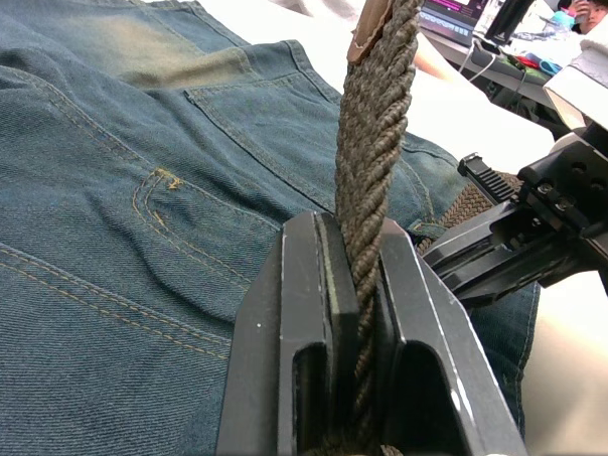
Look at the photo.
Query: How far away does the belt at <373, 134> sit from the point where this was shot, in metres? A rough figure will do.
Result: 0.07 m
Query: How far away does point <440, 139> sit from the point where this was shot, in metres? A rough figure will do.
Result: 0.42 m
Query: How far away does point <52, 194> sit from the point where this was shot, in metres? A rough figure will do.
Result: 0.20 m
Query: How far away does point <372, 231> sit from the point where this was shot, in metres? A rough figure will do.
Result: 0.07 m
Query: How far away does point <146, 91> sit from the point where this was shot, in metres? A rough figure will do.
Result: 0.30 m
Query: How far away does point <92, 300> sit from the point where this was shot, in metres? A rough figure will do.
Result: 0.16 m
